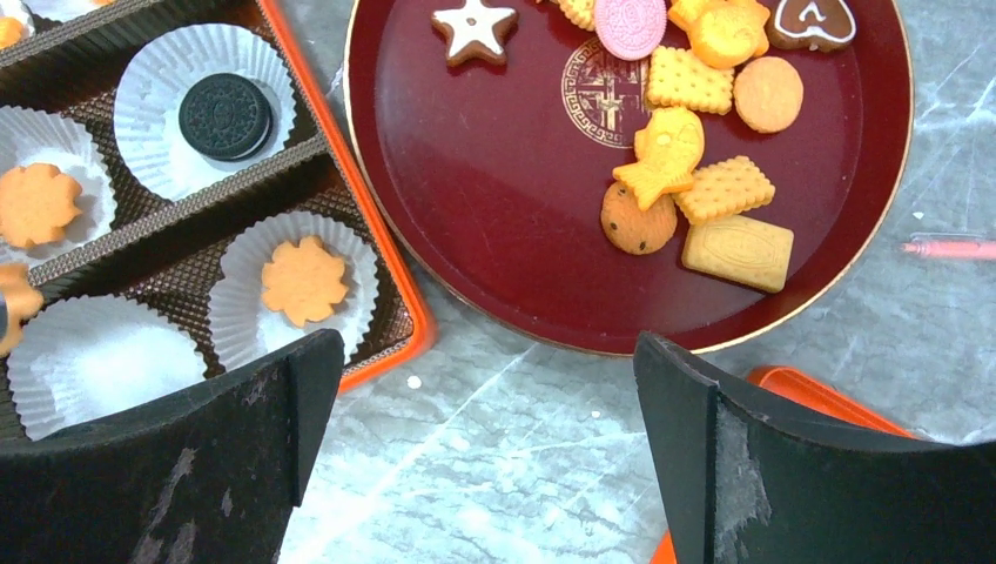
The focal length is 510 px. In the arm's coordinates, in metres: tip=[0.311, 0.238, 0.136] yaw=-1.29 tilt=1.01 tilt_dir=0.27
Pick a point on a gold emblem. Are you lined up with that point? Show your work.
Gold emblem: pixel (603, 81)
Spot straight below the gripper: (497, 348)
Offset right in the picture ≈ 0.061 m
Offset up in the picture ≈ 0.149 m
Picture right, in the arm's axes = (cos(yaw), sin(yaw)) = (cos(-1.29), sin(-1.29)) = (0.277, -0.961)
Picture up, in the arm's axes = (-sin(yaw), cos(yaw)) = (0.961, 0.277)
Move = offset right × picture right + offset up × picture up = 0.061 × (0.277, -0.961) + 0.149 × (0.961, 0.277) = (0.160, -0.017) m
Target = tip + move = (0.311, 0.238) + (0.160, -0.017) = (0.471, 0.221) m
Length of the move = √(0.160² + (-0.017)²) = 0.161 m
Lined up (within 0.02 m)? 0.161 ≥ 0.02, so no
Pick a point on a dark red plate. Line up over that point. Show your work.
Dark red plate: pixel (492, 143)
Spot straight below the gripper: (497, 348)
Offset right in the picture ≈ -0.002 m
Offset up in the picture ≈ 0.112 m
Picture right, in the arm's axes = (cos(yaw), sin(yaw)) = (cos(-1.29), sin(-1.29)) = (0.277, -0.961)
Picture up, in the arm's axes = (-sin(yaw), cos(yaw)) = (0.961, 0.277)
Move = offset right × picture right + offset up × picture up = -0.002 × (0.277, -0.961) + 0.112 × (0.961, 0.277) = (0.107, 0.033) m
Target = tip + move = (0.311, 0.238) + (0.107, 0.033) = (0.418, 0.271) m
Length of the move = √(0.107² + 0.033²) = 0.112 m
Lined up already (within 0.02 m)? 0.112 ≥ 0.02, so no
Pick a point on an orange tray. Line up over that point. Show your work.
Orange tray: pixel (782, 381)
Spot straight below the gripper: (497, 348)
Offset right in the picture ≈ 0.154 m
Offset up in the picture ≈ -0.018 m
Picture right, in the arm's axes = (cos(yaw), sin(yaw)) = (cos(-1.29), sin(-1.29)) = (0.277, -0.961)
Picture up, in the arm's axes = (-sin(yaw), cos(yaw)) = (0.961, 0.277)
Move = offset right × picture right + offset up × picture up = 0.154 × (0.277, -0.961) + (-0.018) × (0.961, 0.277) = (0.025, -0.153) m
Target = tip + move = (0.311, 0.238) + (0.025, -0.153) = (0.336, 0.085) m
Length of the move = √(0.025² + (-0.153)²) = 0.155 m
Lined up already (within 0.02 m)? 0.155 ≥ 0.02, so no
